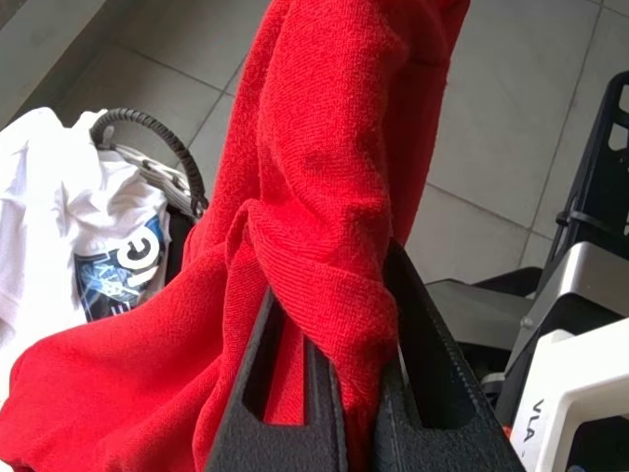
- distance the surface at x=469, y=234 to the surface at x=435, y=251: 7.5 cm
- the surface at x=574, y=341 distance to camera: 44.8 cm
- range to the surface at x=22, y=240: 59.7 cm
- the surface at x=60, y=279 depth: 57.5 cm
